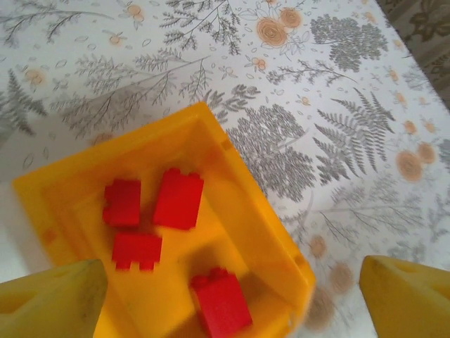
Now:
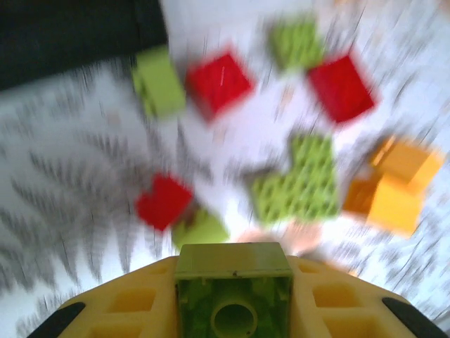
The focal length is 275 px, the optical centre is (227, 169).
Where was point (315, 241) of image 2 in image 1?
out of view
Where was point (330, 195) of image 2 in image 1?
out of view
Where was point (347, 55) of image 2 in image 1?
out of view
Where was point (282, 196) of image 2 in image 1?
out of view
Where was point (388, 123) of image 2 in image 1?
out of view
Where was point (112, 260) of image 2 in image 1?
out of view
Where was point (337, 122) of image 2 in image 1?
out of view
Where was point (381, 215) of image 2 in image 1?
out of view
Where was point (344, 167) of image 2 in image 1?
out of view
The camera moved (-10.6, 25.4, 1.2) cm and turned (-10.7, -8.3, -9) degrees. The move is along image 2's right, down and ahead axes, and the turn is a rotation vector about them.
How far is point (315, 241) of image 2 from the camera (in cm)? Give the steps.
Match in image 1: out of view, so can't triangulate
Depth: about 20.9 cm
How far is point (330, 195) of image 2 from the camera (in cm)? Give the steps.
Match in image 1: out of view, so can't triangulate
Depth: about 20.2 cm
